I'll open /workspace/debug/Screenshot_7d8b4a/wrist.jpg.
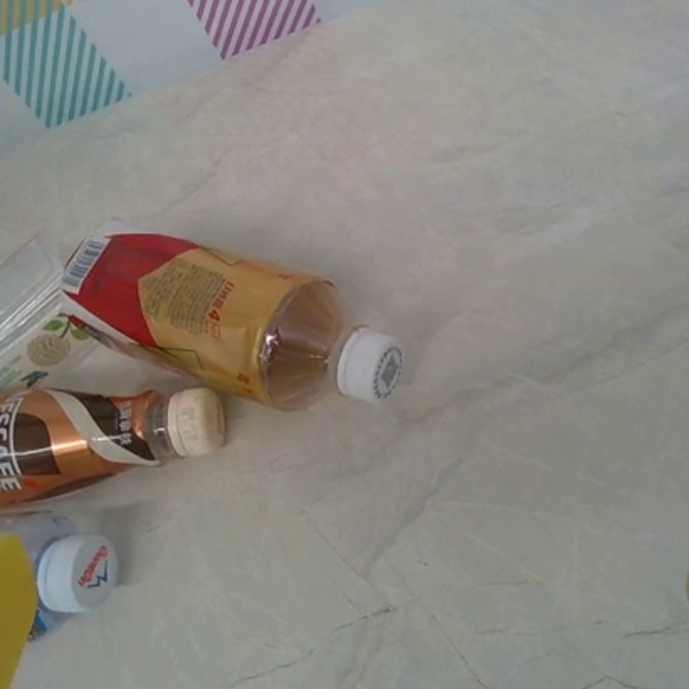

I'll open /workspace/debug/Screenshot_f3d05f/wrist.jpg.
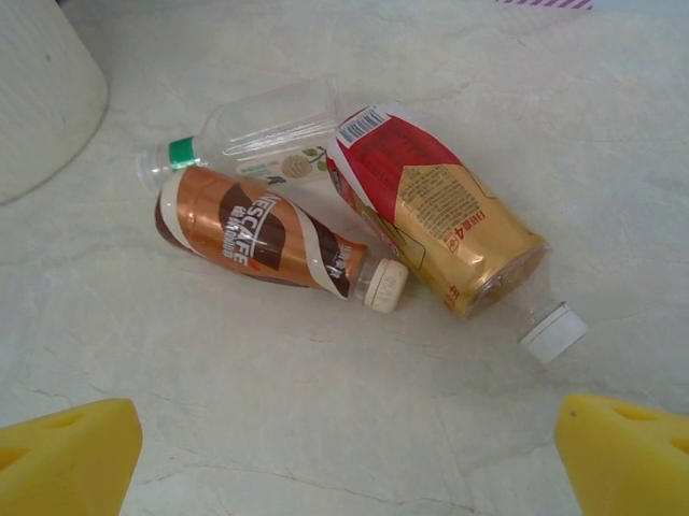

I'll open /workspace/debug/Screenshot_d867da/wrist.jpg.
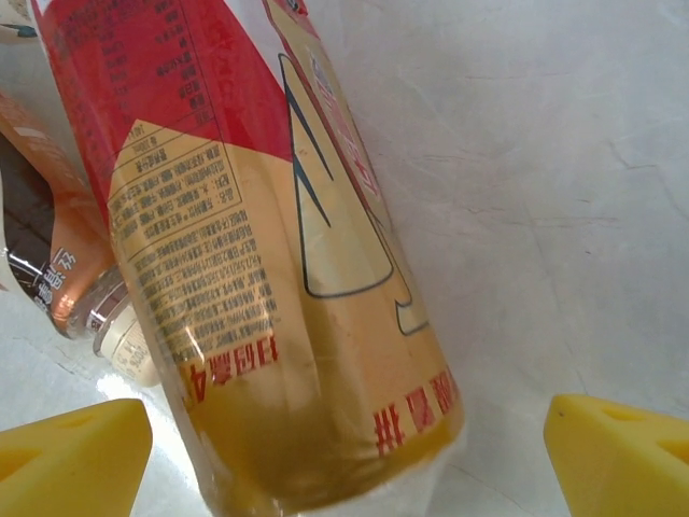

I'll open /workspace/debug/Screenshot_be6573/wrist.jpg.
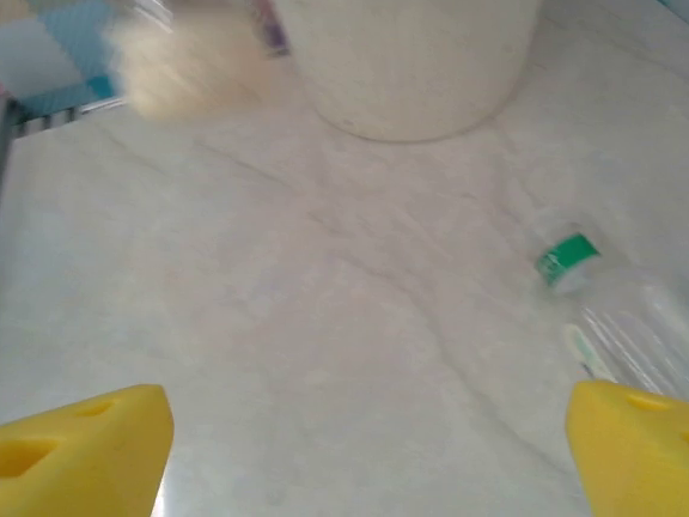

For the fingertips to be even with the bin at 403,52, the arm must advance 0.284 meters.
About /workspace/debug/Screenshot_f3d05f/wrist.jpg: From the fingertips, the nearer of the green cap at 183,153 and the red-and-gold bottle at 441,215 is the red-and-gold bottle.
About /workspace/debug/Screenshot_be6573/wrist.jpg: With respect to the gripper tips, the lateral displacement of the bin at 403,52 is 0.027 meters right.
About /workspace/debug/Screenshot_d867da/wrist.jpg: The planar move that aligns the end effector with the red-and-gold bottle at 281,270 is 0.012 meters left and 0.037 meters up.
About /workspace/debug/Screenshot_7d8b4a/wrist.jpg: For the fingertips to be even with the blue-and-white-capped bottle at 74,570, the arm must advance 0.131 meters.
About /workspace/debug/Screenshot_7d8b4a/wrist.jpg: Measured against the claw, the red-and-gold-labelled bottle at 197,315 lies left.
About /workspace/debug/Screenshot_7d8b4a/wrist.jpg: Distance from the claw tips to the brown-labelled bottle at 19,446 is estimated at 0.265 meters.
